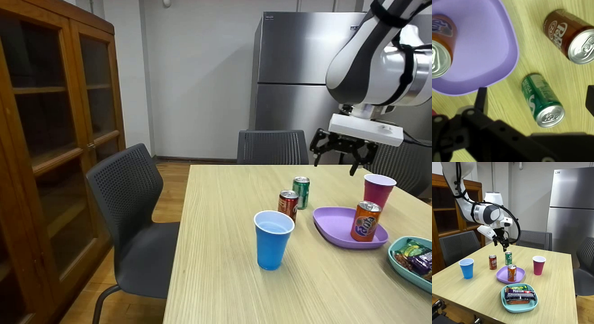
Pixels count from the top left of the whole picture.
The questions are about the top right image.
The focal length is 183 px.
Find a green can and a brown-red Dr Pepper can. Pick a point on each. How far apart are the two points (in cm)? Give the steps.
Green can: at (541, 97), depth ≈ 33.0 cm
Brown-red Dr Pepper can: at (568, 32), depth ≈ 26.1 cm
Gap in the image plane ≈ 10.5 cm
Depth gap = 33.0 − 26.1 = 6.9 cm
Distance = √(gap in the image plane² + depth gap²) = √(10.5² + 6.9²) = 12.6 cm
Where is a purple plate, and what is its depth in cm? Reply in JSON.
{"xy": [483, 39], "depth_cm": 33.6}
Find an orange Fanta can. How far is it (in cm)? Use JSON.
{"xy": [440, 34], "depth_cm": 23.0}
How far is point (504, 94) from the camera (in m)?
0.416
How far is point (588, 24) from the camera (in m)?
0.256
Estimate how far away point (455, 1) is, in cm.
29.2
